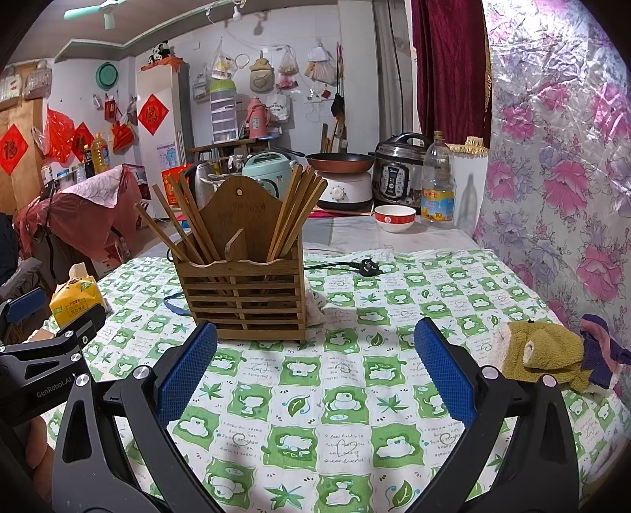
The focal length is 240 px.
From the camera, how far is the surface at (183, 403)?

6.3 cm.

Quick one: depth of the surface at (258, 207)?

27.9 cm.

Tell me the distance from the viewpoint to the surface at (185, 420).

17.4 cm.

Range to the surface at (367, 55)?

160.9 cm.

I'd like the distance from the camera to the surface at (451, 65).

57.1 cm.

